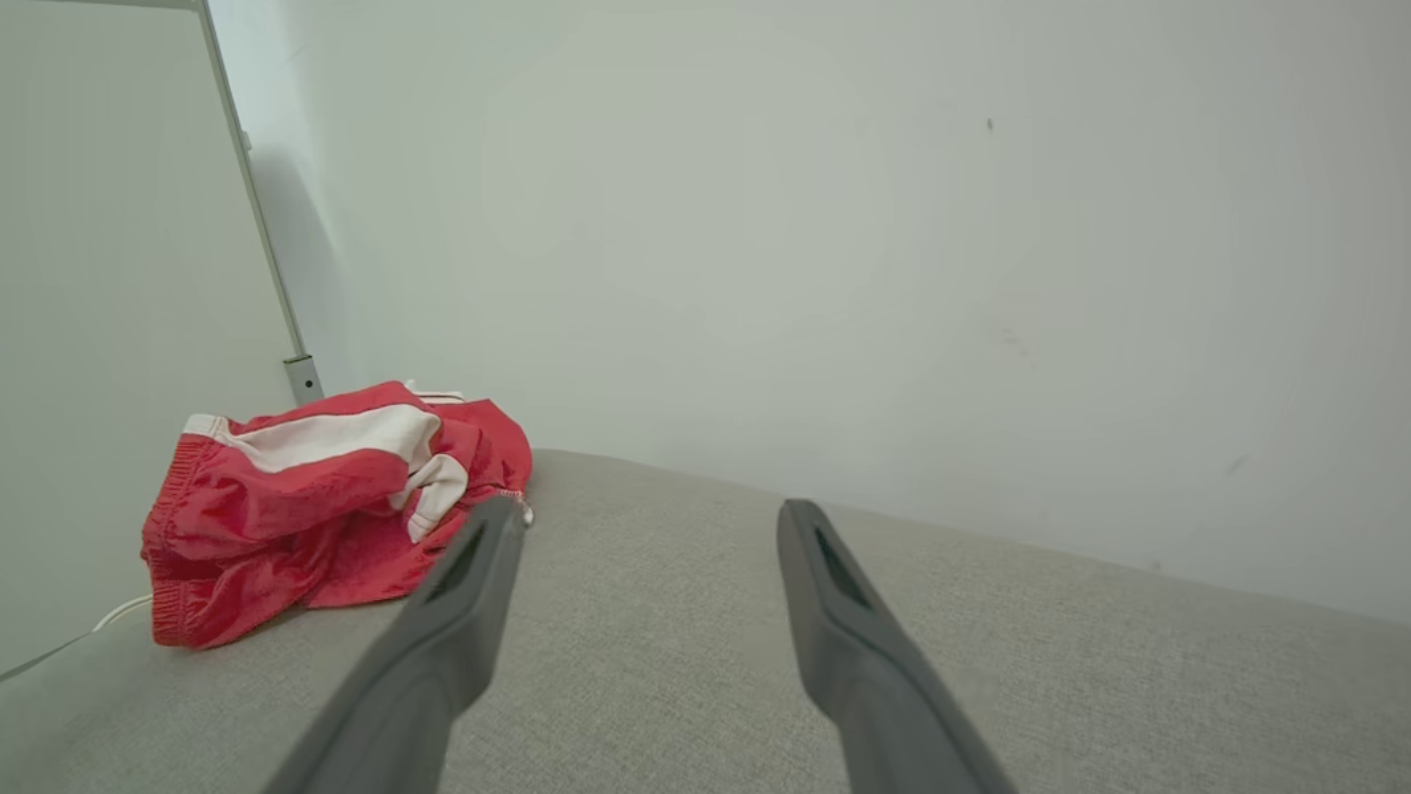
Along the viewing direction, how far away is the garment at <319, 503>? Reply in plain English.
The range from the camera to the garment at <319, 503> is 35.1 centimetres.
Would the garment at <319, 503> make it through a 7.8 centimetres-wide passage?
nope
